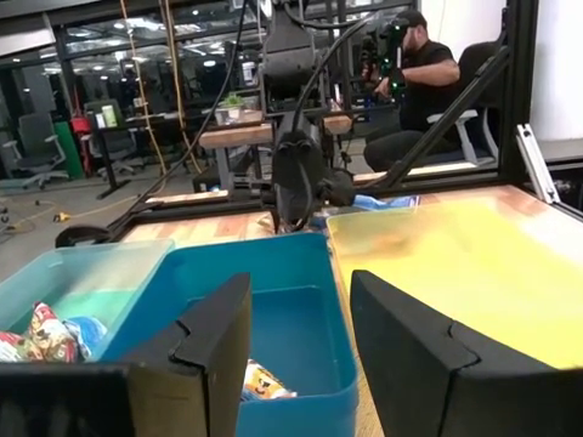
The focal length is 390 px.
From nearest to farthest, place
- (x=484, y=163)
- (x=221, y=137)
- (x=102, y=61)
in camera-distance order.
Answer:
(x=484, y=163) → (x=221, y=137) → (x=102, y=61)

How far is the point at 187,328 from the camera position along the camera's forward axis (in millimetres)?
70

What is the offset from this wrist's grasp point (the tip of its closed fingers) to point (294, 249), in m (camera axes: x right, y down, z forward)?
(-0.001, 0.017, 0.358)

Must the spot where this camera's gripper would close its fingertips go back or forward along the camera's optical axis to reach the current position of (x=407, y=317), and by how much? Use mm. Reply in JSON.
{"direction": "back", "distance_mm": 32}

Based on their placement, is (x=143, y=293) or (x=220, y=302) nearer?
(x=220, y=302)

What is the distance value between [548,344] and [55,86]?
5110 millimetres

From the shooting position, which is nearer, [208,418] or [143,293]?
[208,418]

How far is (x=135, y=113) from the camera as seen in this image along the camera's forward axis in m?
4.290

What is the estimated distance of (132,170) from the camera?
14.521 ft

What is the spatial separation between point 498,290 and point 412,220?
0.141m

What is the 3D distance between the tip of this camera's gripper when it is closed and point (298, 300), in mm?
351

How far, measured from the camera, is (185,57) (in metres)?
4.143

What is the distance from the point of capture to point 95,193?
4.047 m

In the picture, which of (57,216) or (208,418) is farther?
(57,216)

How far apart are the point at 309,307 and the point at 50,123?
4908 millimetres

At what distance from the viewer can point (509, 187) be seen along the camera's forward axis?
74.2 centimetres

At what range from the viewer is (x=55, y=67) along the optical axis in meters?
4.209

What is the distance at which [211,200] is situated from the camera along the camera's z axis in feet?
2.720

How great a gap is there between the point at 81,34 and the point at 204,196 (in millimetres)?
4333

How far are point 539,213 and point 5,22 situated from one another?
17.390 ft

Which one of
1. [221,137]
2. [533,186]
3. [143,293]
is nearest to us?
[143,293]

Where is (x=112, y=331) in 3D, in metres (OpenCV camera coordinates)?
(-0.151, 0.096, 0.321)

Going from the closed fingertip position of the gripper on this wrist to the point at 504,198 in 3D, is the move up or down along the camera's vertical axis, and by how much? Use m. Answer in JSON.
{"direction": "up", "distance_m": 0.054}

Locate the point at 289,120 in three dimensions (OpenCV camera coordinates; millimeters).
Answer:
(-3, -112, 453)

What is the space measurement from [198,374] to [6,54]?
5447mm

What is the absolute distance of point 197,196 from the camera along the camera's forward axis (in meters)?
0.884

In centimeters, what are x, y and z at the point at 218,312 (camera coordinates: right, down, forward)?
(-1.5, 1.9, 7.8)
